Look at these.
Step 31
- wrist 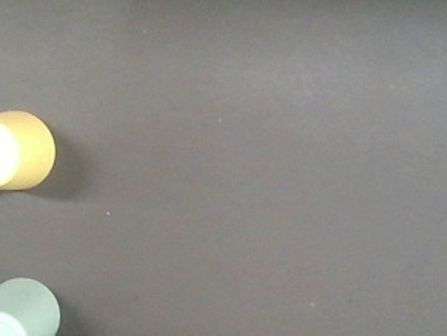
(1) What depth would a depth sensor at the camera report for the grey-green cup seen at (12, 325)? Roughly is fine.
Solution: 488 millimeters
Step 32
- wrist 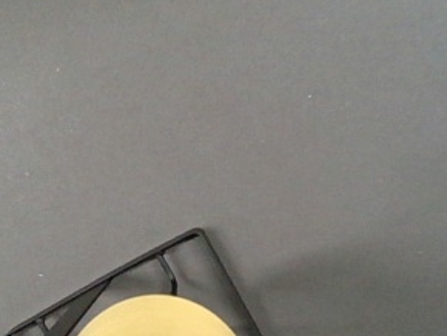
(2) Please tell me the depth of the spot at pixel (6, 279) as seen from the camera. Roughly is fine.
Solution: 332 millimeters
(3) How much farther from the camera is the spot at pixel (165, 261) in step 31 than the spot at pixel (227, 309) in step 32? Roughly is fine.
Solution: 252 millimeters
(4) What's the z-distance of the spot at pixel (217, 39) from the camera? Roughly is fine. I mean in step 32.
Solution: 324 millimeters
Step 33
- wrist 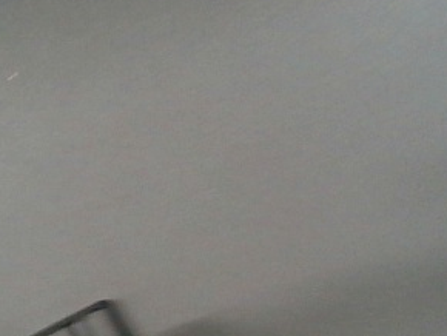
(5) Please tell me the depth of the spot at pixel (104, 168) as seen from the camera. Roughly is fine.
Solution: 365 millimeters
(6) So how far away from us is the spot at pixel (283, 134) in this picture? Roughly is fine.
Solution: 369 millimeters
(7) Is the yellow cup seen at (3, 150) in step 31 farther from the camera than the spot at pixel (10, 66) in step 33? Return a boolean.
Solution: true
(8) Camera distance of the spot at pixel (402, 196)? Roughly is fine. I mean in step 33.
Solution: 374 millimeters
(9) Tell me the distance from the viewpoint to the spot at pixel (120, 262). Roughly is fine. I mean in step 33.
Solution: 368 millimeters
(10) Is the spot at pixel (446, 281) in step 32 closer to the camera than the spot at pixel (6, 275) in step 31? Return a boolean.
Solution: true
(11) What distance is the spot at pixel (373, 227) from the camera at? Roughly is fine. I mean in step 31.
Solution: 594 millimeters
